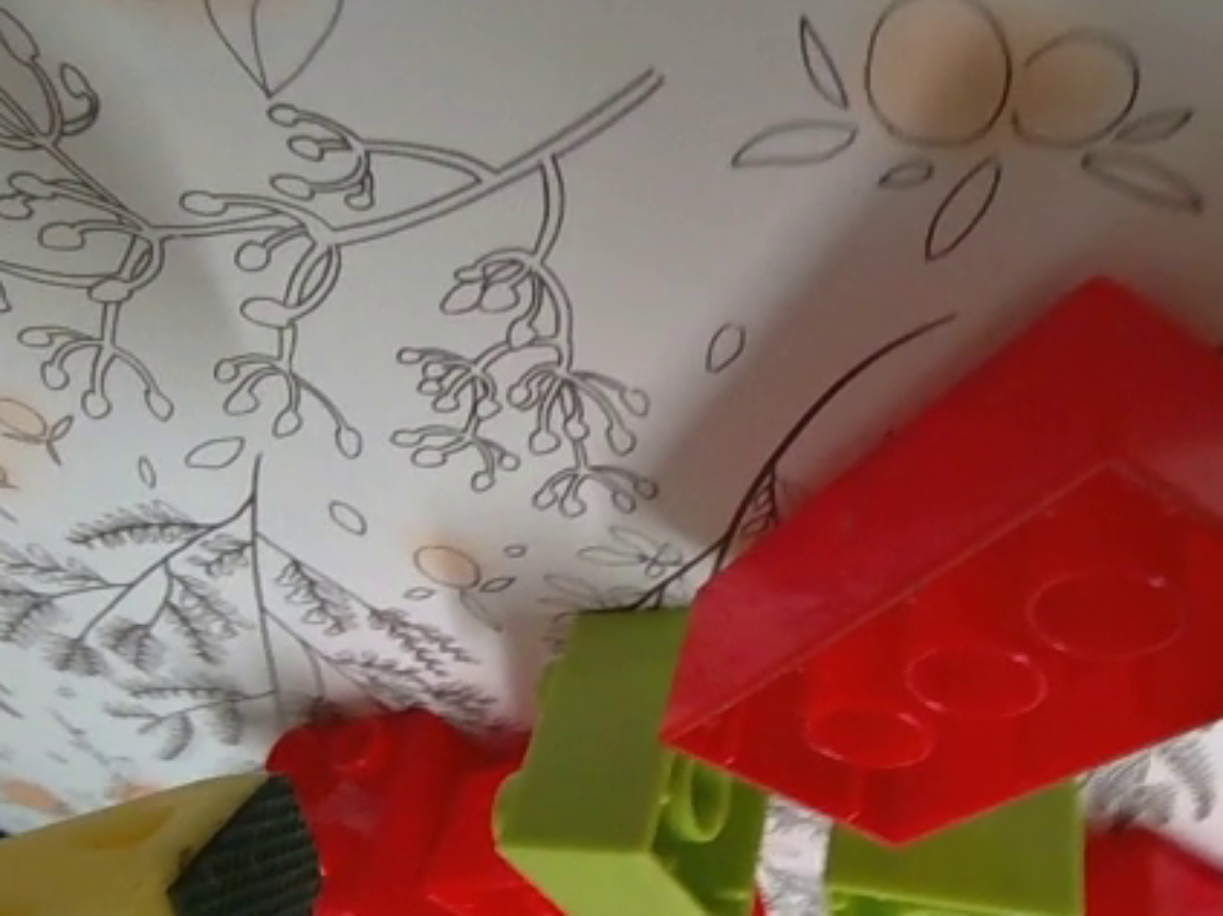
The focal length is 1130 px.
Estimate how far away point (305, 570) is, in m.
0.15
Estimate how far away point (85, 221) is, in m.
0.11
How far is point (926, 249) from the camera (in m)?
0.10
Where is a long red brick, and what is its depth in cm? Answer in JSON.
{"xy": [1039, 564], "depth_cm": 8.7}
